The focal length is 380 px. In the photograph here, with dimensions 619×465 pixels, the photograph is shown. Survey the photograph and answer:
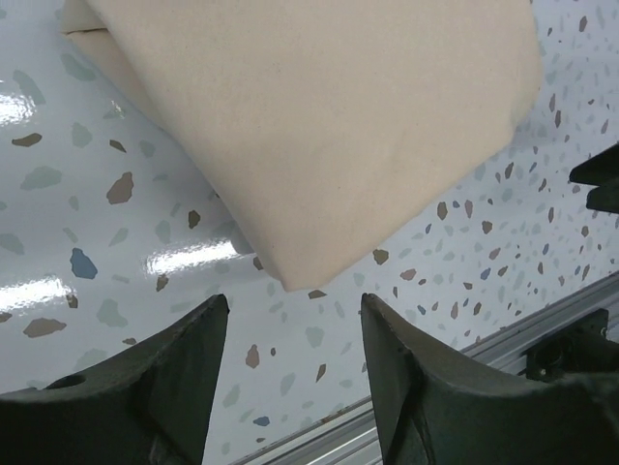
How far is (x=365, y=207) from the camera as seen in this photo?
0.235m

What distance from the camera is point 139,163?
0.240 m

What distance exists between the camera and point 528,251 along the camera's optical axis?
475 mm

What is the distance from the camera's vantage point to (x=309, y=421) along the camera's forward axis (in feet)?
1.144

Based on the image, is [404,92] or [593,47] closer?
[404,92]

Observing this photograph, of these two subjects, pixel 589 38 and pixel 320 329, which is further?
pixel 589 38

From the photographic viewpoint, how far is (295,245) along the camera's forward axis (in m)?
0.213

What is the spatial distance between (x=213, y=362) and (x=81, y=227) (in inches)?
6.33

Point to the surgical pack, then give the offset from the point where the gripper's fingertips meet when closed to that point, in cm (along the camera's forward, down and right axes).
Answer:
(319,116), offset (6.1, -9.0, 1.0)

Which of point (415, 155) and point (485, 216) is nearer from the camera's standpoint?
point (415, 155)

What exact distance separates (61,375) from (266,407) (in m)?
0.157

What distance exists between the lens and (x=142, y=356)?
8.6cm

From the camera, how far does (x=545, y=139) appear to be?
451mm

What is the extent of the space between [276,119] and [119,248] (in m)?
0.136

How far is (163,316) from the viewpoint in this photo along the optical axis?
10.44 inches

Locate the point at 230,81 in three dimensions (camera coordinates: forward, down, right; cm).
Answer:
(17.8, -7.3, -4.0)

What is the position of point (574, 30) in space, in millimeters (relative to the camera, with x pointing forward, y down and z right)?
(439, -241, 305)

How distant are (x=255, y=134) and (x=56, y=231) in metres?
0.139
